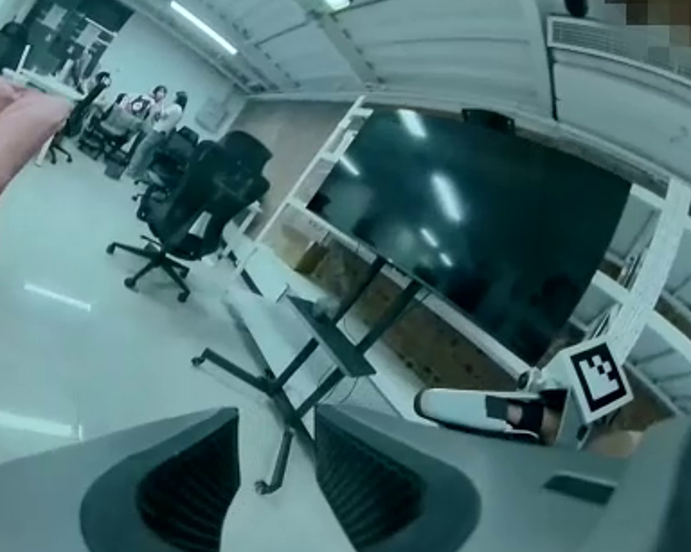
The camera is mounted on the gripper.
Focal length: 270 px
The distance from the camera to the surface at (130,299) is 116.5 cm.
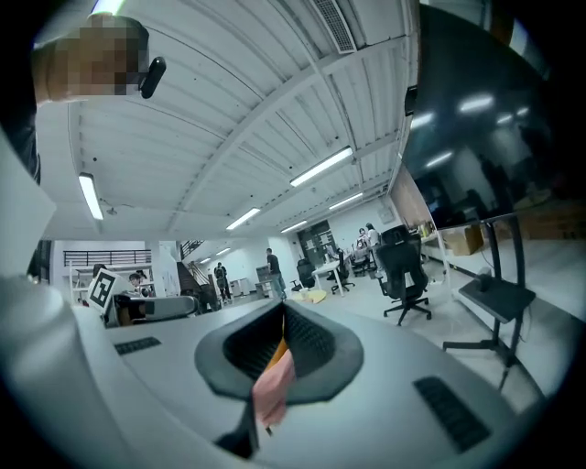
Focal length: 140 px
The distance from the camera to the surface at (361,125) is 181.7 cm.
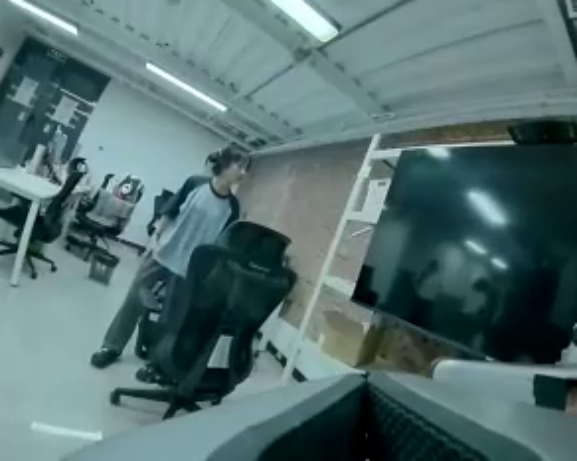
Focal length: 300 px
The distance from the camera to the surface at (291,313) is 296.8 cm.
